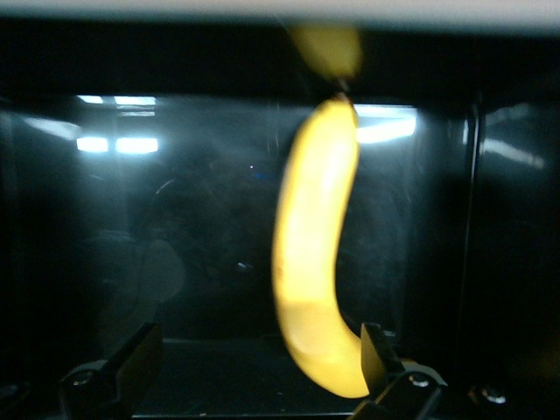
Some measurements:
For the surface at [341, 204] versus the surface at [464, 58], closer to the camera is the surface at [464, 58].
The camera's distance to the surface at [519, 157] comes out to 19.1 cm.
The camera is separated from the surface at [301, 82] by 18.5 cm.
